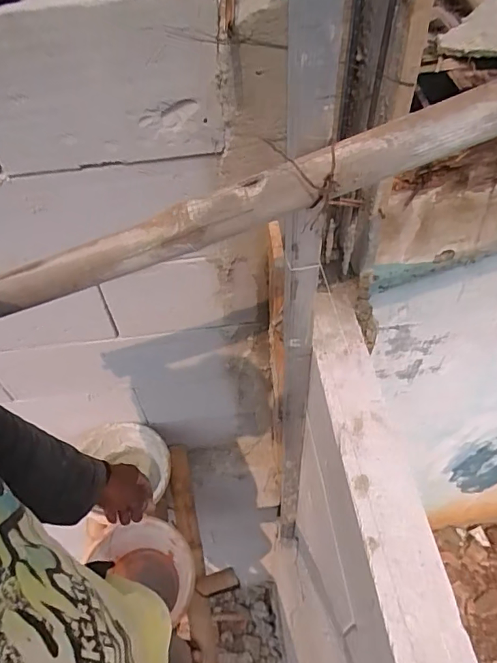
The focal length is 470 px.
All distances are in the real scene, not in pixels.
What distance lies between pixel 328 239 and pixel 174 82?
1.063 feet

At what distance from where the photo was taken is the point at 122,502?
63.3cm

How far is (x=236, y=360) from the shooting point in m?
1.093

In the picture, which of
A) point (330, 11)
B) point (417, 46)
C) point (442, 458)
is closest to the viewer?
point (330, 11)

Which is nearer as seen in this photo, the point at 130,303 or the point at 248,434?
the point at 130,303

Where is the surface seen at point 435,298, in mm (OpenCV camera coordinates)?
(442, -80, 1167)

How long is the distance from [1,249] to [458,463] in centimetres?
219.2

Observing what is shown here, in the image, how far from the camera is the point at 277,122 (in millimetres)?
621

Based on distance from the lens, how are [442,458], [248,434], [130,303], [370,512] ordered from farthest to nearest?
1. [442,458]
2. [248,434]
3. [130,303]
4. [370,512]

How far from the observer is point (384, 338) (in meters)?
1.283

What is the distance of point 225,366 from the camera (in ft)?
3.653

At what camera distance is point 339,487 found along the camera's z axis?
2.911 ft

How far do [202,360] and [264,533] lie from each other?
135.0cm

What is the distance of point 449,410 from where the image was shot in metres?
1.783

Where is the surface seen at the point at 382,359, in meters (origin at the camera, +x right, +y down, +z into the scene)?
(0.372, 0.076, 1.372)

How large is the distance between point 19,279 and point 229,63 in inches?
13.77

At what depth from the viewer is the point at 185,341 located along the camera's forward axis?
103.0cm

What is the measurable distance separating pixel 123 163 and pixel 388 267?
63.5cm

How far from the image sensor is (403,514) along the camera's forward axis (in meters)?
0.548

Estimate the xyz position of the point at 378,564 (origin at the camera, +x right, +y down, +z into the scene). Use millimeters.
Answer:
(137, 247, 525)

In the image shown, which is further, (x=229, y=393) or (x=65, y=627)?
(x=229, y=393)

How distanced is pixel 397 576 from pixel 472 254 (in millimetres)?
762

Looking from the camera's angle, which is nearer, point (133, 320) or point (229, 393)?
point (133, 320)
